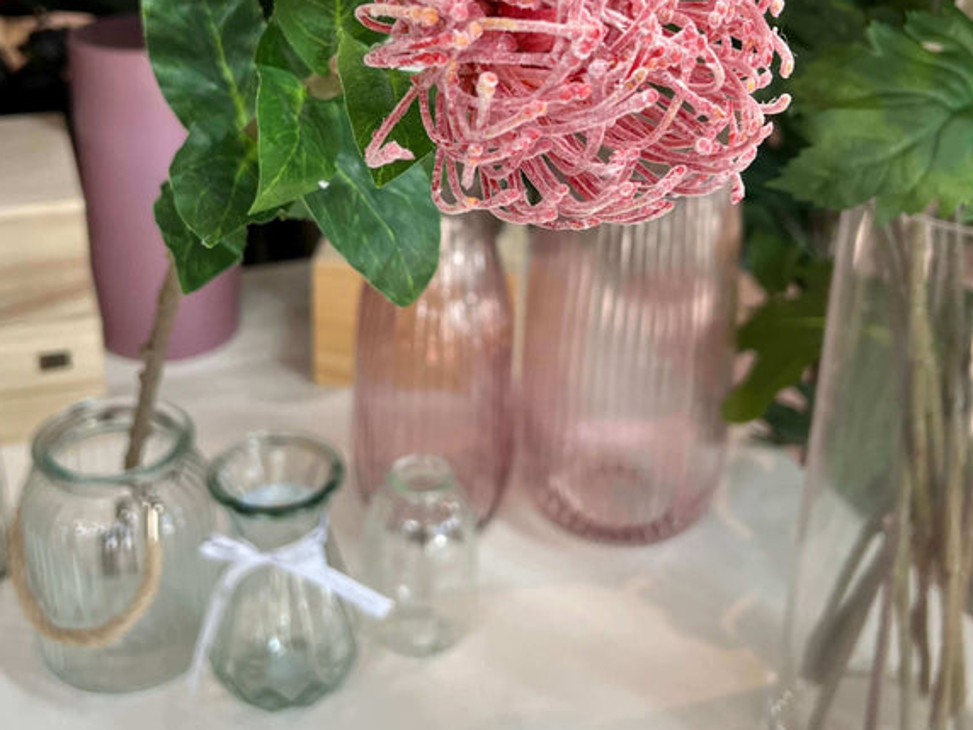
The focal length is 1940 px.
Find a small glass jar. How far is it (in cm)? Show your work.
Location: (114, 548)
Edge pixels: (111, 402), (118, 688)
Apparent span = √((118 − 111)² + (688 − 402)²) = 286 px
Actual span ≈ 11.8 cm
Distance from the camera = focal length × actual span / apparent span = 1940 × 11.8 / 286 = 80.0 cm
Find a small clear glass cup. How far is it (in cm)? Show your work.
Location: (269, 599)
Edge pixels: (276, 433), (286, 705)
Apparent span = √((286 − 276)² + (705 − 433)²) = 272 px
Actual span ≈ 11.4 cm
Distance from the camera = focal length × actual span / apparent span = 1940 × 11.4 / 272 = 81.3 cm
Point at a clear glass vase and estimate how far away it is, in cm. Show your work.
Location: (628, 371)
Edge pixels: (601, 538), (682, 201)
Apparent span = √((682 − 601)² + (538 − 201)²) = 347 px
Actual span ≈ 15.8 cm
Distance from the camera = focal length × actual span / apparent span = 1940 × 15.8 / 347 = 88.3 cm
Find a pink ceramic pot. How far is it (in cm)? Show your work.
Location: (130, 193)
Edge pixels: (96, 22), (170, 356)
Apparent span = √((170 − 96)² + (356 − 22)²) = 342 px
Actual span ≈ 17.4 cm
Distance from the camera = focal length × actual span / apparent span = 1940 × 17.4 / 342 = 98.7 cm
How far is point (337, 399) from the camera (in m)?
0.995
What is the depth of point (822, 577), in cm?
77.9
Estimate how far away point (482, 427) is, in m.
0.885
